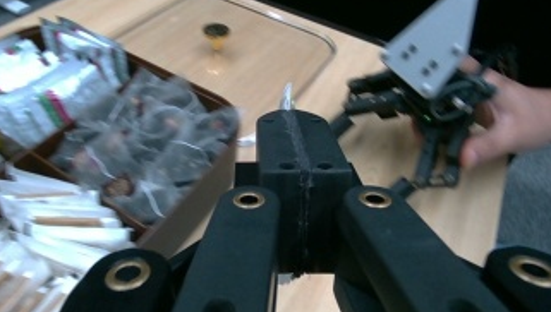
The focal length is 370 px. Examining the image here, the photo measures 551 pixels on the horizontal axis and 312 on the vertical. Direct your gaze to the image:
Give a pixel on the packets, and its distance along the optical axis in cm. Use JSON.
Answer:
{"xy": [28, 93], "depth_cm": 29.4}

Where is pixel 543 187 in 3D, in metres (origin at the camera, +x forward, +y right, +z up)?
(1.158, 0.815, -0.097)

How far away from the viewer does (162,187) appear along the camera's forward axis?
0.255 metres

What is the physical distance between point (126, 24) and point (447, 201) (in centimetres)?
44.0

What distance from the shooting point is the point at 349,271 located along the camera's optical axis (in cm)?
8.3

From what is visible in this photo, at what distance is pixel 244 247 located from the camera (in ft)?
0.212

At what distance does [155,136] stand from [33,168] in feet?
0.308

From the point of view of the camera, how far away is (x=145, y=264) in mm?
62

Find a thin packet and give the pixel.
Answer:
(287, 100)

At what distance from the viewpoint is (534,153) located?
1251mm

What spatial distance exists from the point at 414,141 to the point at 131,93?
286mm

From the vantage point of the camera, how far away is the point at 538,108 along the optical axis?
0.322 m

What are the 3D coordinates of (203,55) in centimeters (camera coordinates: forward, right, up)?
(45.8, -9.0, 12.5)

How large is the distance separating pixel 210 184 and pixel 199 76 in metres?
0.194

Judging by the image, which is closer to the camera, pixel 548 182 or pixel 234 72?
pixel 234 72

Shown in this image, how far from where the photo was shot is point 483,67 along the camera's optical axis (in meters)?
0.298

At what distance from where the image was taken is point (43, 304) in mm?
204

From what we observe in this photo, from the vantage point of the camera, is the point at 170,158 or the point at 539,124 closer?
the point at 170,158

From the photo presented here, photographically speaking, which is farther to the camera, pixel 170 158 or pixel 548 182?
pixel 548 182
